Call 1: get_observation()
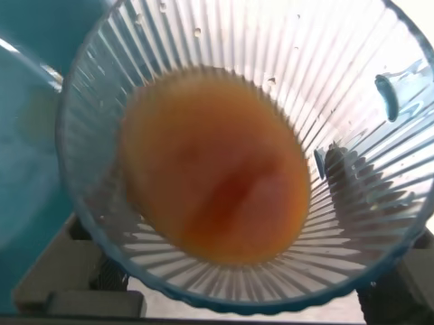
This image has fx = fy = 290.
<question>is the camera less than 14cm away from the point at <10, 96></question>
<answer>no</answer>
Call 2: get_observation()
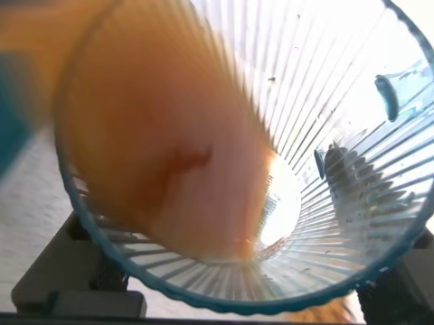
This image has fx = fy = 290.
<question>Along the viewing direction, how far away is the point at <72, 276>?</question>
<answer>6.9cm</answer>
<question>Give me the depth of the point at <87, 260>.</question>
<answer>7.3cm</answer>
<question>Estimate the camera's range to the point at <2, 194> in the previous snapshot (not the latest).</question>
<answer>20.8cm</answer>
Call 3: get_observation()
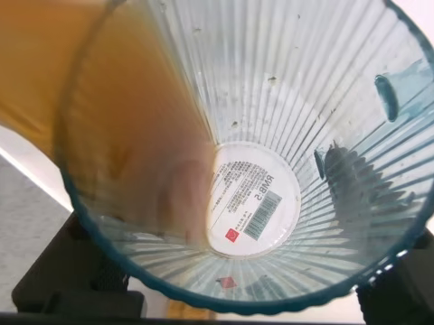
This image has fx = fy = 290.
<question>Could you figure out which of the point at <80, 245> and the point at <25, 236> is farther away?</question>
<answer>the point at <25, 236></answer>
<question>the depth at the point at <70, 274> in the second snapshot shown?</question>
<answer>6.9cm</answer>
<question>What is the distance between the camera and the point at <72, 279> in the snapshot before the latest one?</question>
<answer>6.8cm</answer>
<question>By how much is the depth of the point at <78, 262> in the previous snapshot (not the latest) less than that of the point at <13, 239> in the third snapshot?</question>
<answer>25.9cm</answer>
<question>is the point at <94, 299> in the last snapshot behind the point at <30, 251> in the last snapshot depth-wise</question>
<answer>no</answer>
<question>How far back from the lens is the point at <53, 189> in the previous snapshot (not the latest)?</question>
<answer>25.2cm</answer>
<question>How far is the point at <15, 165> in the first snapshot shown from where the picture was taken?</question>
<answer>21.5cm</answer>
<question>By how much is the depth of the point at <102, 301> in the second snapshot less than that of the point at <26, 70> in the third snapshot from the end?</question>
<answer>16.1cm</answer>
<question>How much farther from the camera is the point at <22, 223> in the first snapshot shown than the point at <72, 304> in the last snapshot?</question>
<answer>15.0cm</answer>
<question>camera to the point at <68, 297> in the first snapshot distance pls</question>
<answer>6.4cm</answer>
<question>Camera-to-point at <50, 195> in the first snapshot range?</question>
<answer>22.5cm</answer>
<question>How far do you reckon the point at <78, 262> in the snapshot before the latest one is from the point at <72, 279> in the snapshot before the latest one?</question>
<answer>0.5cm</answer>
